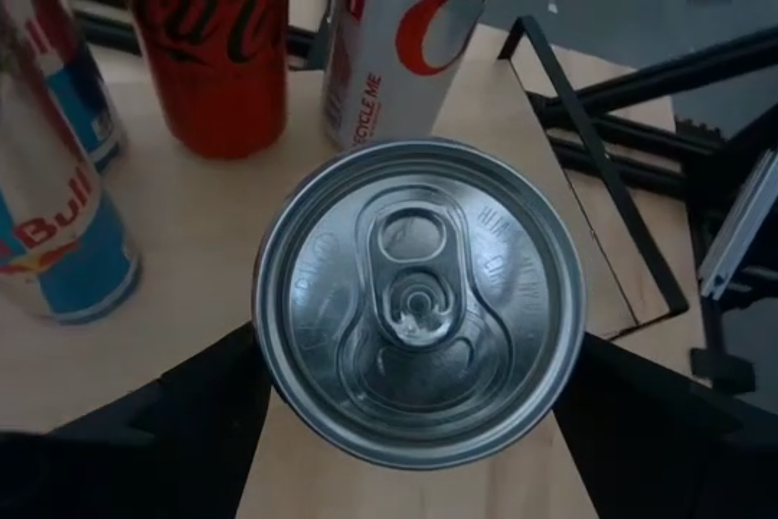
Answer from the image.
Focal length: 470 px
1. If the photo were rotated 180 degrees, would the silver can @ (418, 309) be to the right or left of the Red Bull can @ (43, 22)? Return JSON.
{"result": "left"}
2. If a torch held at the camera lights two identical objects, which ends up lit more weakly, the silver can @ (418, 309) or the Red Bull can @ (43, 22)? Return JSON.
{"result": "the Red Bull can"}
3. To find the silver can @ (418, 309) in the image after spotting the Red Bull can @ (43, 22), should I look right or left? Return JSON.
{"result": "right"}
